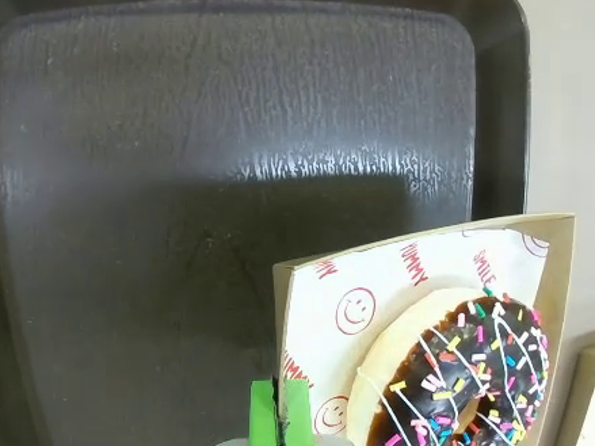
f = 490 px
- In terms of depth, which comes first from the camera: pixel (391, 133) or pixel (81, 58)?
- pixel (81, 58)
- In terms of depth, which comes first from the camera: pixel (331, 69) or pixel (370, 308)?
- pixel (370, 308)
- the depth at pixel (18, 347)?
- 9.0 inches
